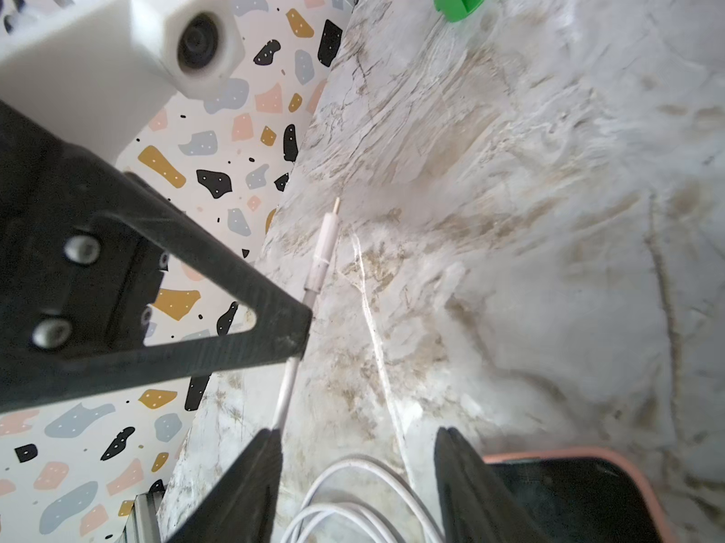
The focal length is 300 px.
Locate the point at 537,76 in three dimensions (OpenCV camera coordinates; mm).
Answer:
(103, -107, 179)

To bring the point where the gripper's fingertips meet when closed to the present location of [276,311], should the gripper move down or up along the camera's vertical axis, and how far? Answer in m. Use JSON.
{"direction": "up", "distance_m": 0.039}

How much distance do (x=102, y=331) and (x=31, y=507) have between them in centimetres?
45.1

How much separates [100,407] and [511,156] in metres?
0.489

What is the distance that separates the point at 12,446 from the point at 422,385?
0.445m

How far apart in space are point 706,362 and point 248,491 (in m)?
0.151

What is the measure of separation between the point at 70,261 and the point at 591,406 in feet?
0.596

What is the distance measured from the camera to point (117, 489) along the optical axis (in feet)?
1.287

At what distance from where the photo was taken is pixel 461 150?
20.2cm

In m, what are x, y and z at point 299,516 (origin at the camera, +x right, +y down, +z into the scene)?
(-0.042, 0.151, 0.202)

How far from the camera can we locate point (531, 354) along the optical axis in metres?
0.143

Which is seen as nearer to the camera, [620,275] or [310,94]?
[620,275]

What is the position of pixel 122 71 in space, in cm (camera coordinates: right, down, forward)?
(-7.9, -6.1, 9.8)

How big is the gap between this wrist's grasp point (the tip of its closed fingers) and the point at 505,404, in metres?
0.084

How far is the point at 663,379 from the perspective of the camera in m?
0.112

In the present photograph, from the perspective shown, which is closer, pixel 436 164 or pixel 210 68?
pixel 210 68

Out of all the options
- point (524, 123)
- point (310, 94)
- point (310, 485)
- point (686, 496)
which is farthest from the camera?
point (310, 94)

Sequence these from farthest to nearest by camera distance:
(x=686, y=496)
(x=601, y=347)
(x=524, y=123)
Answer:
(x=524, y=123) > (x=601, y=347) > (x=686, y=496)

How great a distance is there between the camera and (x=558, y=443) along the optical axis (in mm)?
127

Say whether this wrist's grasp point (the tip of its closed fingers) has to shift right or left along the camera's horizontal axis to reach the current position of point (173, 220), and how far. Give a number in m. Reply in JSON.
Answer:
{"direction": "left", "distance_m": 0.053}

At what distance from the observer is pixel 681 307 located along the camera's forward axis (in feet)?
0.375

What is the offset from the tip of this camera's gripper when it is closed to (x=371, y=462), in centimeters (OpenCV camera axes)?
(0.5, 5.6, 8.6)

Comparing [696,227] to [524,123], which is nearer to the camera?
[696,227]

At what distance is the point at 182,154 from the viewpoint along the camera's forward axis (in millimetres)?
358

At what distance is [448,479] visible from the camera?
9.0 cm

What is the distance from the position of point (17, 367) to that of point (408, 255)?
180 mm

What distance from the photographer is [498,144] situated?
0.604 feet
